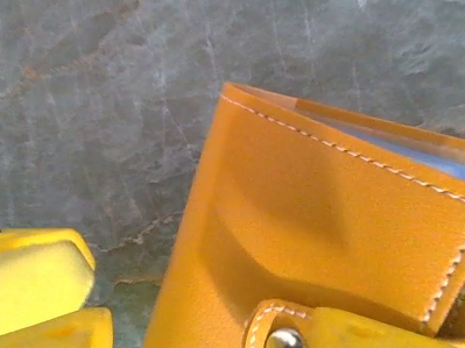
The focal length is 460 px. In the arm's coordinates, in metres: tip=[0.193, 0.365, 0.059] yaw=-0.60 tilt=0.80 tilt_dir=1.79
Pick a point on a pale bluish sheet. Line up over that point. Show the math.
Pale bluish sheet: pixel (393, 142)
Going straight down, the gripper lands at: (243, 317)
Error right in the image: about 0.029 m
Error up in the image: about 0.039 m
Image right, in the arm's axes = (cos(yaw), sin(yaw)) = (cos(-0.60), sin(-0.60)) = (0.825, -0.565)
Image up, in the arm's axes = (-sin(yaw), cos(yaw)) = (0.565, 0.825)
Move = error right * image right + error up * image up = 0.029 * (0.825, -0.565) + 0.039 * (0.565, 0.825) = (0.046, 0.016) m
New position = tip + move = (0.193, 0.365) + (0.046, 0.016) = (0.239, 0.381) m
Distance to move = sqrt(0.046^2 + 0.016^2) = 0.049 m
Lined up before the move (within 0.02 m)? 0.049 >= 0.02, so no
